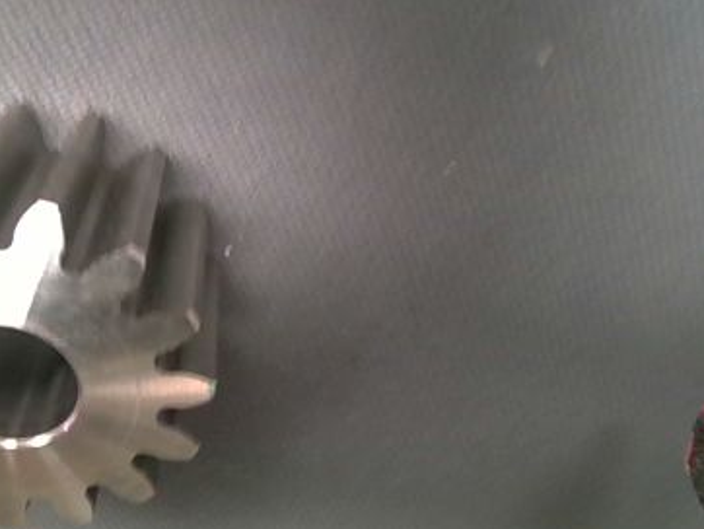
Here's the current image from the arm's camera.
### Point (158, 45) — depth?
Approx. 8.1 centimetres

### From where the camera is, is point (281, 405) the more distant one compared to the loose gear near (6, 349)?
Yes

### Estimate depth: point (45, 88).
Approx. 8.2 centimetres

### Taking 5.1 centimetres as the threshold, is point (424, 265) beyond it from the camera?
Yes

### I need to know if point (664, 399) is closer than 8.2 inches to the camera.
Yes

